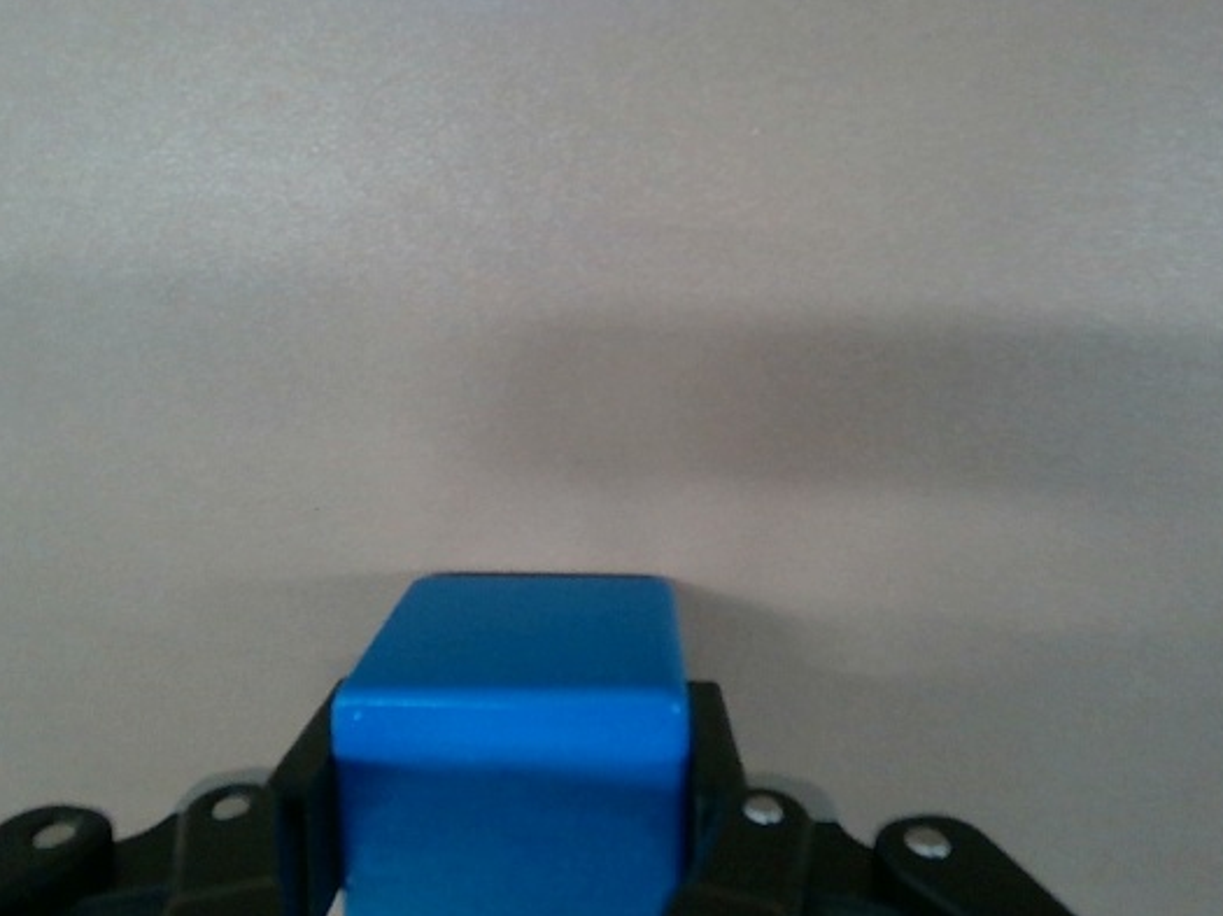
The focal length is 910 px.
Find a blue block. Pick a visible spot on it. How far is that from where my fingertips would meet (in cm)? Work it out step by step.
Where the fingertips would meet: at (533, 730), depth ≈ 16.4 cm
Blue block: at (511, 719), depth ≈ 12.4 cm
Ahead = object depth − fingertip depth = 12.4 − 16.4 = -4.0 cm
Right of the fingertips ≈ 0.0 cm
Down from the fingertips ≈ -1.6 cm
Distance = √(ahead² + right² + down²) = √((-4.0)² + 0.0² + (-1.6)²) = 4.3 cm
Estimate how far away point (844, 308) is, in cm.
15.9
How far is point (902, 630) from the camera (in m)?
0.167
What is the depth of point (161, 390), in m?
0.171
